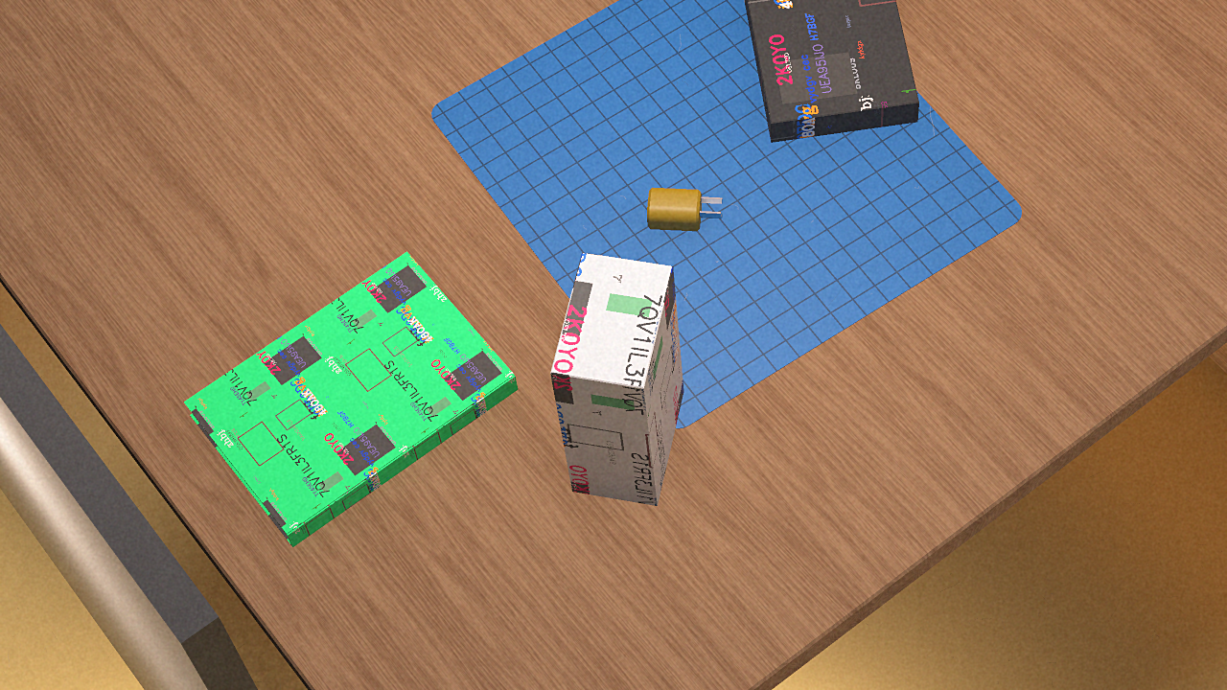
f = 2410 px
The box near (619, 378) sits 1.57 meters from the camera.
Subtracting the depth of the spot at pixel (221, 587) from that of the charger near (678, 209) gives -0.62 meters.
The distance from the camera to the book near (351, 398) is 1.76 meters.
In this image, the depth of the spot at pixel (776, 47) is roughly 1.88 meters.
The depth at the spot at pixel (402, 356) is 1.77 meters.
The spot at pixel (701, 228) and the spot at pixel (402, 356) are 0.25 meters apart.
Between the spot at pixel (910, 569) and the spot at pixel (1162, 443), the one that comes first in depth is the spot at pixel (910, 569).
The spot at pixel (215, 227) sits 1.86 meters from the camera.
